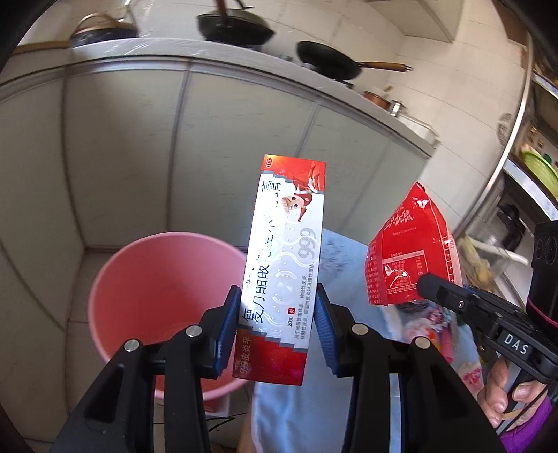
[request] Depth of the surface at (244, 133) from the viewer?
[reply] 589 mm.
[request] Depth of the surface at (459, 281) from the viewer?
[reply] 115 mm.
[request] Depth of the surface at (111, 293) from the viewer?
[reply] 212 mm.
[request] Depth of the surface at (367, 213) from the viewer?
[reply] 1045 mm.
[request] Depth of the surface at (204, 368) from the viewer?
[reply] 62 mm.
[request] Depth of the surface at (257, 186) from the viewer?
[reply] 736 mm.
